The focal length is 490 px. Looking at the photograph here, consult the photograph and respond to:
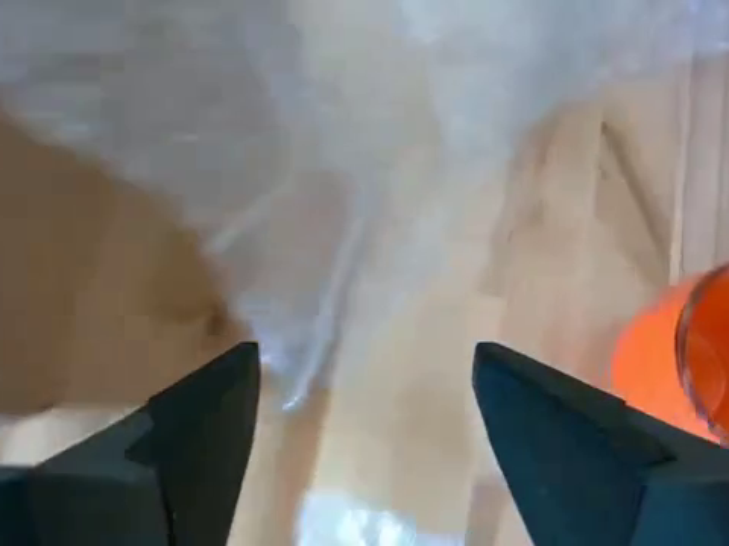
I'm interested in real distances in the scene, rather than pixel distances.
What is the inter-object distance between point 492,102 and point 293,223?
0.156 m

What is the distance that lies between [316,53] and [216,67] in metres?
0.075

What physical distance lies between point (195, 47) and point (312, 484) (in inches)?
12.64

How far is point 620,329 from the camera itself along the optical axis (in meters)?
0.295

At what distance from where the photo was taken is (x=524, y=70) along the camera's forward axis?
0.341 metres

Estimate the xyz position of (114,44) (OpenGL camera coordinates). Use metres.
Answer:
(-0.196, 0.179, -0.369)

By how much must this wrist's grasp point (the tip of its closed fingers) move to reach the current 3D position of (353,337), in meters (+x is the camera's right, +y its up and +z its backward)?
(-0.008, -0.019, -0.193)

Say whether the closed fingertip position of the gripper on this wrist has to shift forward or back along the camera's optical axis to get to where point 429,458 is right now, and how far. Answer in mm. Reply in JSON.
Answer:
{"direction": "forward", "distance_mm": 172}

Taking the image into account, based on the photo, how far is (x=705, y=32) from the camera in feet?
1.114

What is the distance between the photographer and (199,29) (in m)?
0.368

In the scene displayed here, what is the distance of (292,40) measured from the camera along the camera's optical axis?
360mm

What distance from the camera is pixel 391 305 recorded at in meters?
0.306

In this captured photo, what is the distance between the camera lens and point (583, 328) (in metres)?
0.296

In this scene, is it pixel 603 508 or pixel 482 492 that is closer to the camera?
pixel 603 508

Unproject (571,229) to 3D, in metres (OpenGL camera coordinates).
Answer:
(0.126, 0.026, -0.311)

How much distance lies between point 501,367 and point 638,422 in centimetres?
2.6

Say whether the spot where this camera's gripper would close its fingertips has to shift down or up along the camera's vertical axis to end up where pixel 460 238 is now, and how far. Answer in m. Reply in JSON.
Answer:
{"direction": "up", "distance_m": 0.041}

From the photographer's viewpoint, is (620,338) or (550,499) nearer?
(550,499)

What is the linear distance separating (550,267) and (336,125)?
0.550 ft

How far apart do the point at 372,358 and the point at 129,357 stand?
0.516 feet

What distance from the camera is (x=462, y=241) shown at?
31.4 centimetres

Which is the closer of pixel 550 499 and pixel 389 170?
pixel 550 499

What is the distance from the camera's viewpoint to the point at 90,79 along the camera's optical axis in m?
0.360

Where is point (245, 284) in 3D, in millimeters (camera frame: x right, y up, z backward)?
(-78, -7, -315)

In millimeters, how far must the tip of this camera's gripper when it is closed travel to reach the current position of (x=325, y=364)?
194
